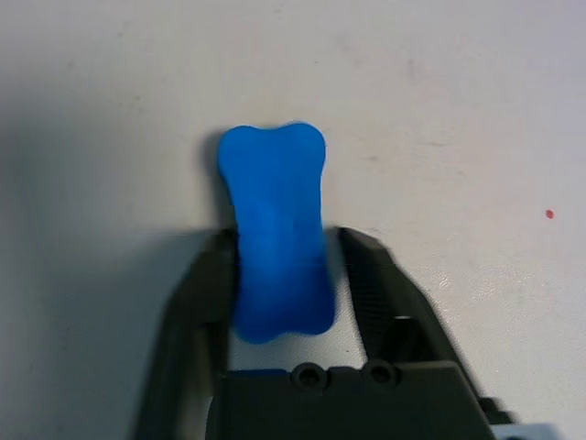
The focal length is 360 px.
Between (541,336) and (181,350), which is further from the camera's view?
(541,336)

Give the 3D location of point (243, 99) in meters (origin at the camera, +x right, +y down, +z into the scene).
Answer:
(-0.019, -0.050, 0.150)

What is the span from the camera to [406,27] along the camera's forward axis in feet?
0.521

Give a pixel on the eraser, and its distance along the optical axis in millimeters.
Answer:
[275, 237], 124 millimeters

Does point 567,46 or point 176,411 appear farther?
point 567,46

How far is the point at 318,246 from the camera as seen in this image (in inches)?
5.01

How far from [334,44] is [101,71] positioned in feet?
0.320

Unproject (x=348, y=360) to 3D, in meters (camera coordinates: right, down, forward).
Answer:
(0.026, 0.060, 0.153)

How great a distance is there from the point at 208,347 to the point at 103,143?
0.100 metres

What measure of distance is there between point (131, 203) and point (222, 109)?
0.053 m

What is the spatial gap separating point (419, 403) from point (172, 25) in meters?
0.159

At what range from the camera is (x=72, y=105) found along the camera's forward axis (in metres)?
0.142

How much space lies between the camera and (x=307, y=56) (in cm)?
15.4

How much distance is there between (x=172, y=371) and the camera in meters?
0.070

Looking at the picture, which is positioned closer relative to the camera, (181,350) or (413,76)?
(181,350)

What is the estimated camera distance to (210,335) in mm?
85

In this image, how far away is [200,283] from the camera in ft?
0.304

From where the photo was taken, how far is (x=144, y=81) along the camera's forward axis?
146 millimetres
